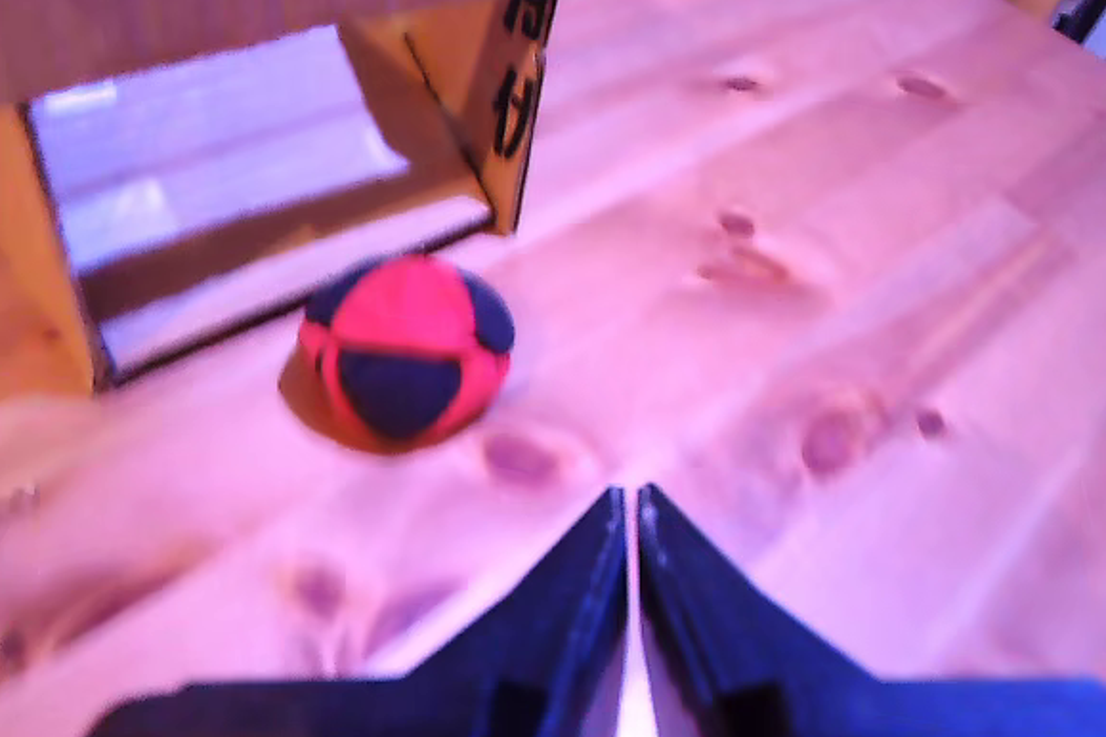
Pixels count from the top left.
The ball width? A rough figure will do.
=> 6 centimeters
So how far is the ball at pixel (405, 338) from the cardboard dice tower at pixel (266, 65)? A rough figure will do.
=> 12 centimeters
